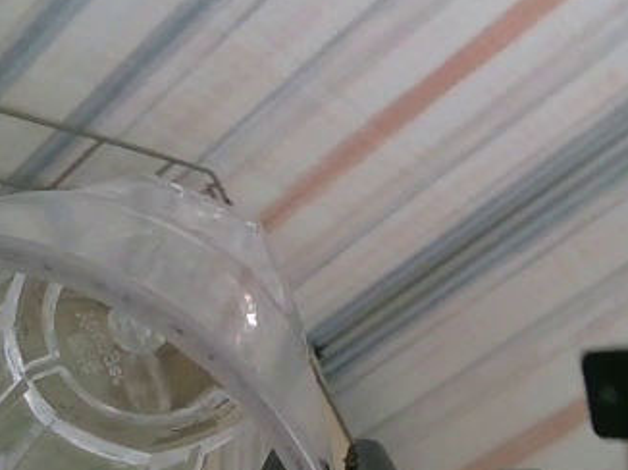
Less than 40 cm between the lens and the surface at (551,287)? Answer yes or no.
no
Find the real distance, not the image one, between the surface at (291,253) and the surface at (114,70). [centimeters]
37.2 cm
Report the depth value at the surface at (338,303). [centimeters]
105.4 cm
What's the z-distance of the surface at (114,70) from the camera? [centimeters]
60.3 cm
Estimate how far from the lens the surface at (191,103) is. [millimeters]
662 mm
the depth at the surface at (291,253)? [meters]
0.913 m
